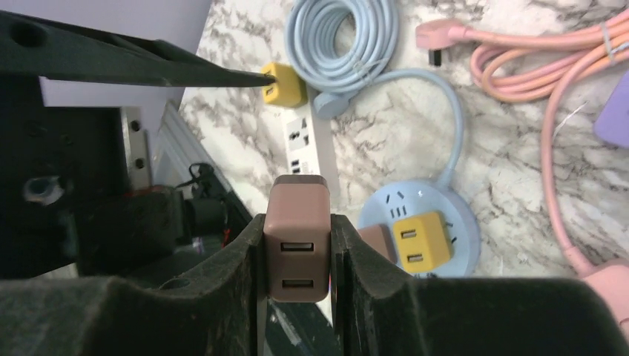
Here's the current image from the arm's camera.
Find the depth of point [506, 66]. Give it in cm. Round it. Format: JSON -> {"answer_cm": 25}
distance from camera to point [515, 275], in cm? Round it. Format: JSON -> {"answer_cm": 26}
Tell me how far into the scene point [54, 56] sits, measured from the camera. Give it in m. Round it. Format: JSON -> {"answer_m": 0.11}
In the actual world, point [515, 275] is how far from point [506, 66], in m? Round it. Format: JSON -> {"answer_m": 0.17}
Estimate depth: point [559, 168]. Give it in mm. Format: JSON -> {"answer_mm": 236}
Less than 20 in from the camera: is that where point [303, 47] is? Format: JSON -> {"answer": true}
